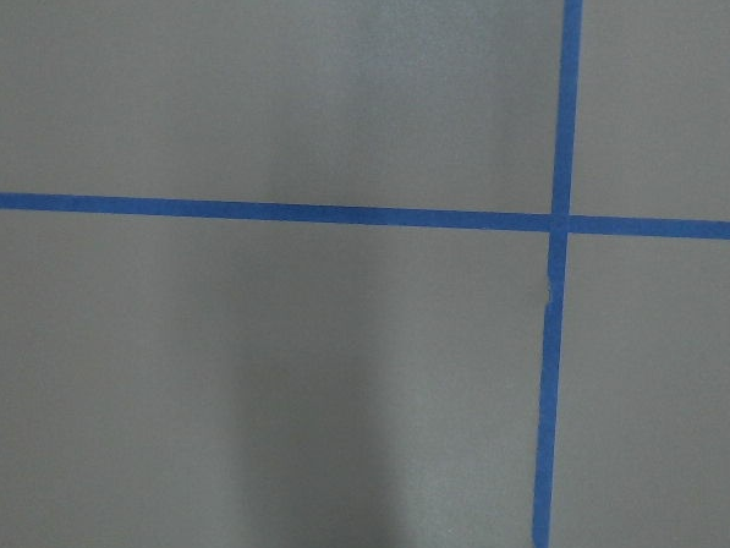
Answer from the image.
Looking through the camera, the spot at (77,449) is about thirty-five centimetres away.
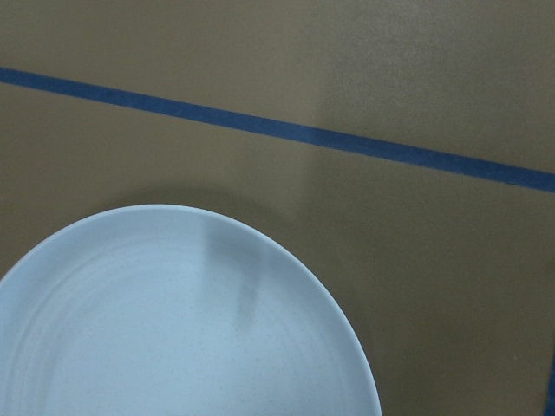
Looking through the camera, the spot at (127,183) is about twenty-five centimetres away.
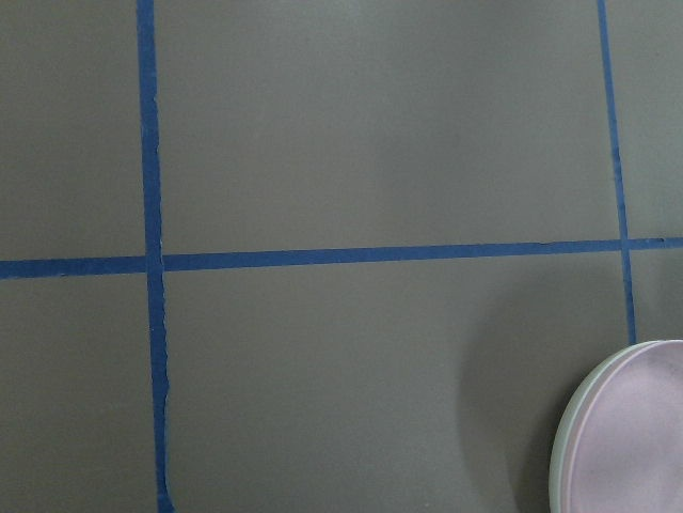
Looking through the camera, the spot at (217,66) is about thirty-two centimetres away.
